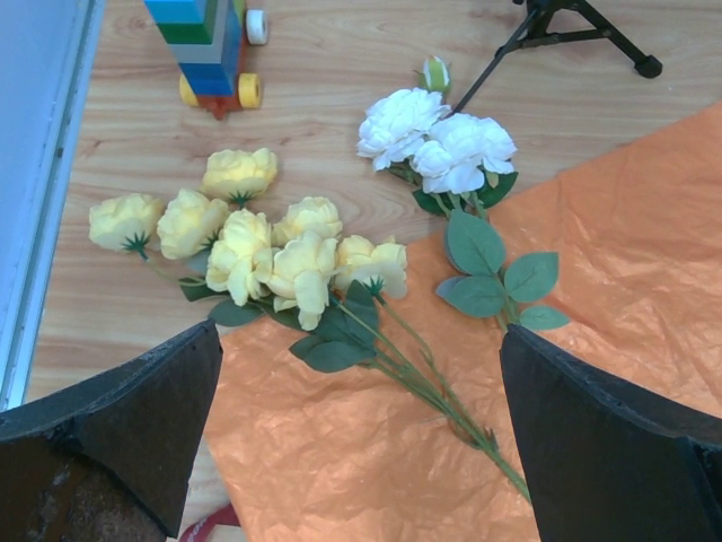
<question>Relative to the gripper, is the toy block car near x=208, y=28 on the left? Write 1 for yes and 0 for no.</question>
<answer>1</answer>
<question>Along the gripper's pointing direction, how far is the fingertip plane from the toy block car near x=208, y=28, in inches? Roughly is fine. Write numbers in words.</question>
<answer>ten inches</answer>
